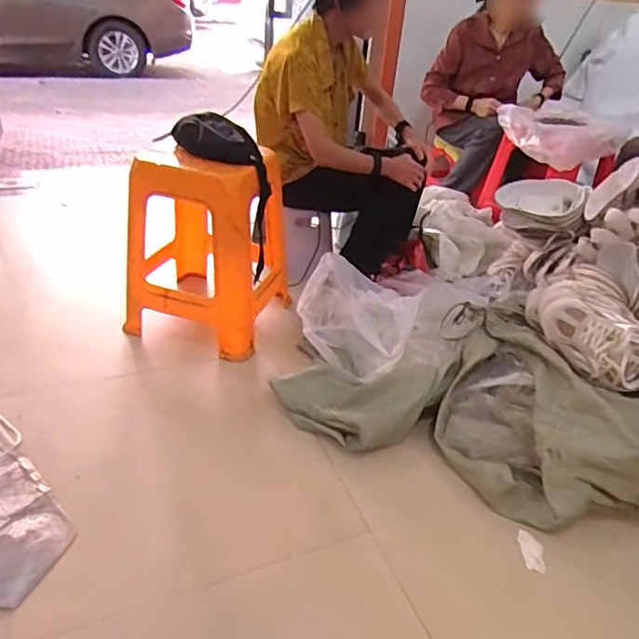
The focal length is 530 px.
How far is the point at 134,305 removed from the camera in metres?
1.52

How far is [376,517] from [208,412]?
472mm

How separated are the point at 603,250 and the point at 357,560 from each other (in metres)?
1.00

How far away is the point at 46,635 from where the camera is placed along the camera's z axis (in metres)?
0.83

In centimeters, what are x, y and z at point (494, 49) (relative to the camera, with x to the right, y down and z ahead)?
(76.6, -118.2, 234.2)

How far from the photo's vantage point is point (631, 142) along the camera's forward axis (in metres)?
2.20

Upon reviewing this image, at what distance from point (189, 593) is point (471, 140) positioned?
218.0 centimetres

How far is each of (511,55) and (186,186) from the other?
1.92 meters

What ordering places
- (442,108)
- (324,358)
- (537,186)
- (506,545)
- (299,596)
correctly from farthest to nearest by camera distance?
(442,108), (537,186), (324,358), (506,545), (299,596)

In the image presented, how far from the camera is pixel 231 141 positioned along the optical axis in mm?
1315

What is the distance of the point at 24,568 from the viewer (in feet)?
2.98

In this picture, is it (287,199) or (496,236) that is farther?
(496,236)

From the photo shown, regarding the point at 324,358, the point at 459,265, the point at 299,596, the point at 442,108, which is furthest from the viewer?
the point at 442,108

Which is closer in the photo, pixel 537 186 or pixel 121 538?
pixel 121 538

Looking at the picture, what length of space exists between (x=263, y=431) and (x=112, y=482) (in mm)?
330

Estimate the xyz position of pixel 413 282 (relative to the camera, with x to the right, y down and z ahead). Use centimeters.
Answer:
(29.4, -11.5, 167.5)

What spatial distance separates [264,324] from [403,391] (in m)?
0.56

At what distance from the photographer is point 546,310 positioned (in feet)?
4.00

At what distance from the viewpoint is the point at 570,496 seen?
1026mm

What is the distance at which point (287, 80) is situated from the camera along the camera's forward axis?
4.985 ft

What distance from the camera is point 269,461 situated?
1134 mm

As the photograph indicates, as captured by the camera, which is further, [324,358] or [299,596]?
[324,358]

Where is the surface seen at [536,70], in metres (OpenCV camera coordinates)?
(1.012, -1.165, 2.497)
